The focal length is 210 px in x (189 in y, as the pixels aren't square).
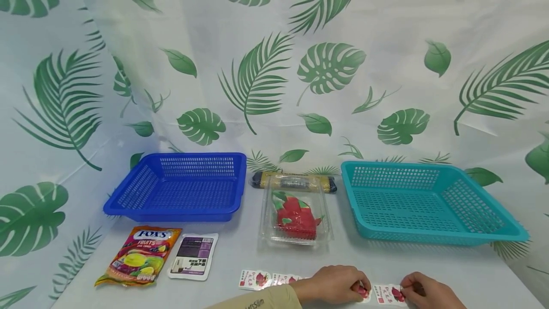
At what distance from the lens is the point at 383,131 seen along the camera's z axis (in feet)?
1.935

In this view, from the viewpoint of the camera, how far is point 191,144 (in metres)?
0.677

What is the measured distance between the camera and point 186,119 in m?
0.615

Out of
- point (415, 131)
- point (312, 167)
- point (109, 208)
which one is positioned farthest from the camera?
point (312, 167)

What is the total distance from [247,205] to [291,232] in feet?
0.639

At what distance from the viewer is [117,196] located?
0.562m

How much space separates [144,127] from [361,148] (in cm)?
66.3

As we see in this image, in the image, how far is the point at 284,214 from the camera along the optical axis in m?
0.517

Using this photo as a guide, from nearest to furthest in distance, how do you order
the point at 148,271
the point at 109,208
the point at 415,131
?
the point at 148,271 < the point at 109,208 < the point at 415,131

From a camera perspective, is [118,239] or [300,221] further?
[118,239]

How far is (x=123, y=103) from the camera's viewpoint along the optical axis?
50.9 cm

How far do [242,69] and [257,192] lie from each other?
0.412 meters

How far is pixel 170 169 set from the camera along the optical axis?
2.439 feet

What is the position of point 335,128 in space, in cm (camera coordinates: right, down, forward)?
(20.2, -8.5, 60.4)

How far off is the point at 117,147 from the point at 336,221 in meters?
0.658

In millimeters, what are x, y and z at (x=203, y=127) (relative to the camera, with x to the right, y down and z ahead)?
(-194, -95, 647)

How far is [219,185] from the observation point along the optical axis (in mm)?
721

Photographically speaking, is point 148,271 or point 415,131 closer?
point 148,271

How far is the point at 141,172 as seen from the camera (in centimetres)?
66.4

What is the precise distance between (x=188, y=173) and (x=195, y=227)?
0.798 ft

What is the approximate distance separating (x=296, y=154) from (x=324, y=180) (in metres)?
0.133

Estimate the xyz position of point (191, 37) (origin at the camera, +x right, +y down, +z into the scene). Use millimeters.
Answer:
(-172, -299, 479)

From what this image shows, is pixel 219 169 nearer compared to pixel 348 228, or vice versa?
pixel 348 228
